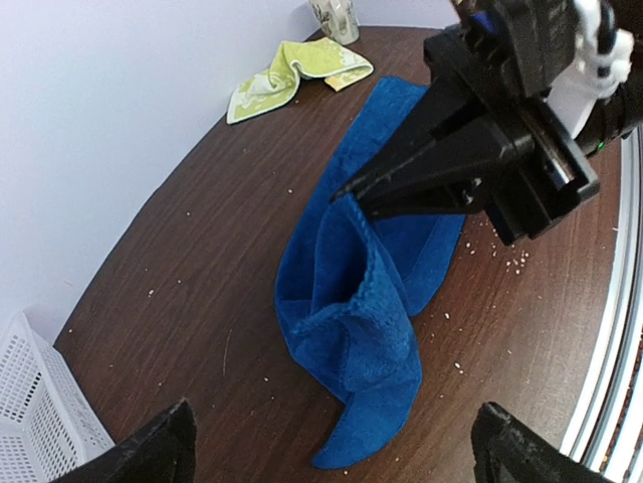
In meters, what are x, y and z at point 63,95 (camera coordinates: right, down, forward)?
(-0.412, -0.242, 0.371)

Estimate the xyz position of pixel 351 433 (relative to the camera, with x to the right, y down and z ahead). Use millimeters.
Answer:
(18, 156, 263)

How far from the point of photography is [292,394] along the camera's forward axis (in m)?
0.317

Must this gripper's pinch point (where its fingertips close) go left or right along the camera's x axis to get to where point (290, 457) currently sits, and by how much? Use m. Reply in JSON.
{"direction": "left", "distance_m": 0.039}

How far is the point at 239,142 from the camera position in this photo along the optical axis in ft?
1.853

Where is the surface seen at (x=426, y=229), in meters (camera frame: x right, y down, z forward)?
(0.105, -0.024, 0.361)

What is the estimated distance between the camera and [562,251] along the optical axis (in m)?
0.304

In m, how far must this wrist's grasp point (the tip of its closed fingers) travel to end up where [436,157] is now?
0.102

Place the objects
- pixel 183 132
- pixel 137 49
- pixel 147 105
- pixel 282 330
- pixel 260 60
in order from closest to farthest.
pixel 282 330
pixel 137 49
pixel 147 105
pixel 183 132
pixel 260 60

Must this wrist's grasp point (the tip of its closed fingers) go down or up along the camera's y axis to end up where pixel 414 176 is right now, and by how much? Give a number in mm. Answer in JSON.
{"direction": "up", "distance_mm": 82}

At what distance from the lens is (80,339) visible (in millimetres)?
448

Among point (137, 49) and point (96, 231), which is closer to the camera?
point (137, 49)

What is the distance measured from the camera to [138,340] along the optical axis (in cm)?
40.9

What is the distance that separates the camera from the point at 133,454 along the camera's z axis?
6.0cm

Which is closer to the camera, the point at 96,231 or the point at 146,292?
the point at 146,292

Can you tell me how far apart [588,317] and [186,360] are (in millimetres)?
447

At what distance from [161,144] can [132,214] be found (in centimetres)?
14.1

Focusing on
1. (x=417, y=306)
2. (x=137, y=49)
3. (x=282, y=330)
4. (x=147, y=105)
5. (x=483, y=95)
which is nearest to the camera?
(x=483, y=95)

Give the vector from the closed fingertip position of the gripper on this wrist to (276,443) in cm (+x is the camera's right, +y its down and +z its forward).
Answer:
(-5.4, 13.5, 20.1)

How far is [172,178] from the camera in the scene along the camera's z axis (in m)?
0.577

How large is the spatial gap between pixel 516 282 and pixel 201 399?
1.191 ft

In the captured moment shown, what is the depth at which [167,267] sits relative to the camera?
1.514ft

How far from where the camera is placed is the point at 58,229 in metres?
0.438

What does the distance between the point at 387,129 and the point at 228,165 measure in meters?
0.266

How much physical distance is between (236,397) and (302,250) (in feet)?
0.607

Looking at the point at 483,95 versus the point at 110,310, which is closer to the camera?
the point at 483,95

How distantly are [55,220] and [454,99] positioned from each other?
0.590m
